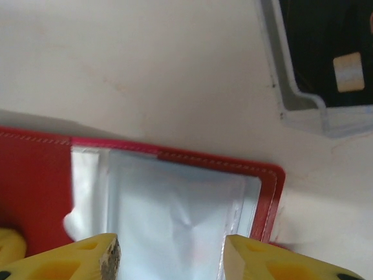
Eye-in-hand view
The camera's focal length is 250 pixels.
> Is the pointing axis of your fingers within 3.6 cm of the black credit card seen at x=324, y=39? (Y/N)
N
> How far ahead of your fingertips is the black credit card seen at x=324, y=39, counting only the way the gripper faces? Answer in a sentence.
The black credit card seen at x=324, y=39 lies ahead of the gripper tips, along the gripper axis, by 2.1 cm.
